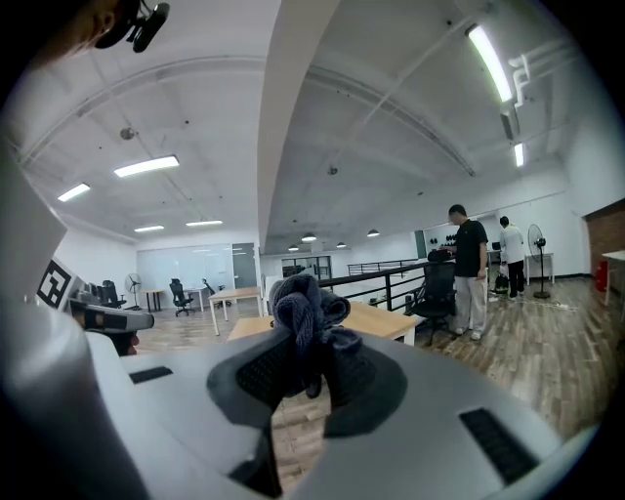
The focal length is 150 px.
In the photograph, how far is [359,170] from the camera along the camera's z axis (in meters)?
3.355

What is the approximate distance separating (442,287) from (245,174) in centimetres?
450.3

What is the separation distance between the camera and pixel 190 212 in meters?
4.337

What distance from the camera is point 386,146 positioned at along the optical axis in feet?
8.374

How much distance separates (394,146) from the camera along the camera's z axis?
99.48 inches

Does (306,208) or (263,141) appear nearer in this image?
(263,141)

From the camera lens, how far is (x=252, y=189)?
3.924 m

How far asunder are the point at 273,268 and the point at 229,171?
5413 mm

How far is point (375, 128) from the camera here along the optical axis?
2.107m

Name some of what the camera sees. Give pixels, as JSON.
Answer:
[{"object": "cloth", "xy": [304, 311]}]

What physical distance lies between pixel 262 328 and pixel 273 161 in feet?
4.516

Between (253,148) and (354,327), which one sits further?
(253,148)

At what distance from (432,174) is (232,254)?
715.3cm

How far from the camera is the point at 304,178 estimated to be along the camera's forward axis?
353.0 centimetres

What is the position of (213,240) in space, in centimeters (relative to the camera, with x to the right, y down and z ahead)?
(-368.2, -49.2, 492.3)

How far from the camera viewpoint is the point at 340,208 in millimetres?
5432

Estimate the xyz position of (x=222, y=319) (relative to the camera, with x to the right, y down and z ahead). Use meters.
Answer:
(-2.228, 1.634, 3.166)

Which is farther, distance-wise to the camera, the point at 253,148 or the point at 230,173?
the point at 230,173
